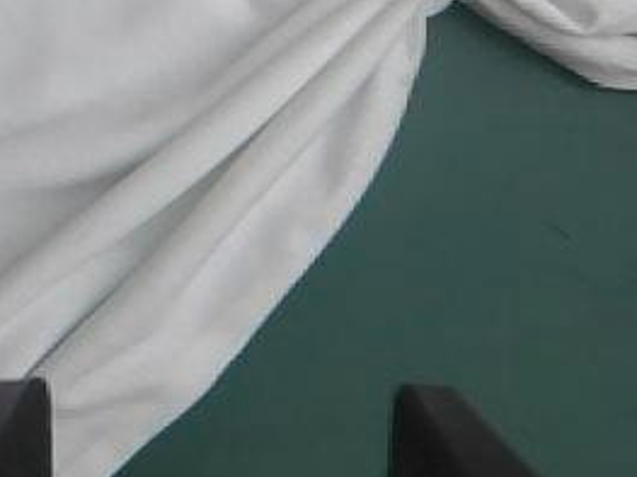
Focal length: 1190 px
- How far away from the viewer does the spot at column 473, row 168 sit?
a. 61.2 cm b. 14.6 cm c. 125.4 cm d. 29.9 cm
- d
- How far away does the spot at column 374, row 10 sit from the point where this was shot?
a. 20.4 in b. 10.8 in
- b
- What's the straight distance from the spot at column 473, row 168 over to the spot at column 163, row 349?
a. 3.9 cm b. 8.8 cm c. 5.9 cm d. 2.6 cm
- b
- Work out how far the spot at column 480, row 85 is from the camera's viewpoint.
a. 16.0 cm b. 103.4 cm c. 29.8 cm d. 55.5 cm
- c
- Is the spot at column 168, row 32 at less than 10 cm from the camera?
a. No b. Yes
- a
